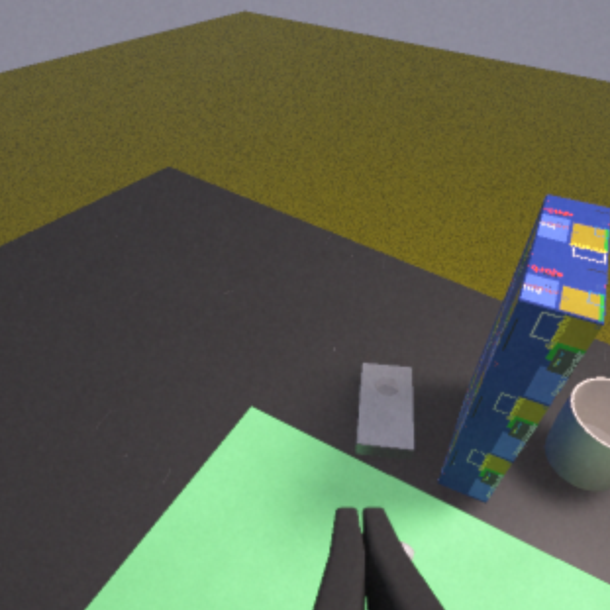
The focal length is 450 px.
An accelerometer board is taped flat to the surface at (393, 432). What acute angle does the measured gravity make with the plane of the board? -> 90 deg
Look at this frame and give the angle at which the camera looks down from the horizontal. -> 42 deg
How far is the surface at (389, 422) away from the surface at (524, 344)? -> 0.16 metres
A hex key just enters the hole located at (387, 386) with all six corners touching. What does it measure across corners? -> 0.02 metres
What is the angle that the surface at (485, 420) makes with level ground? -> 90 deg
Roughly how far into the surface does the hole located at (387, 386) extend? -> 0.01 metres
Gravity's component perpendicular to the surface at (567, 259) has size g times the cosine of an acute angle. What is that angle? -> 0 deg
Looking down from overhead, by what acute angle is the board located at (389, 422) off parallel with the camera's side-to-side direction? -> 82 deg
